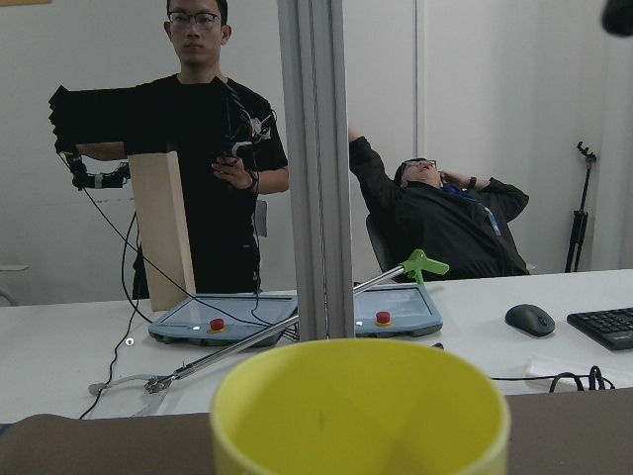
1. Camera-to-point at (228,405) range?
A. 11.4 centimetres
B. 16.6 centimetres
A.
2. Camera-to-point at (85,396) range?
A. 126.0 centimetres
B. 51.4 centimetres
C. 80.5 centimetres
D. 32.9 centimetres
C.
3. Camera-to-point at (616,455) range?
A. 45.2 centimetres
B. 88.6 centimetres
A.
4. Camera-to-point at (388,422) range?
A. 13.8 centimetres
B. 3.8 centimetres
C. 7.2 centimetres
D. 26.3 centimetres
A.
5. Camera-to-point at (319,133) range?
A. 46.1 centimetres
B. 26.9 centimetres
A.
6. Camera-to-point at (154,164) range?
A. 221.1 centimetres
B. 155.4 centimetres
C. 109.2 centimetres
C.
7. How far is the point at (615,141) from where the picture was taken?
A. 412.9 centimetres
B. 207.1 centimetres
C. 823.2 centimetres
B.
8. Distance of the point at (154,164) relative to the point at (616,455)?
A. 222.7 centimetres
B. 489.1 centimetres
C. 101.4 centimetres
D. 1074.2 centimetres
C.
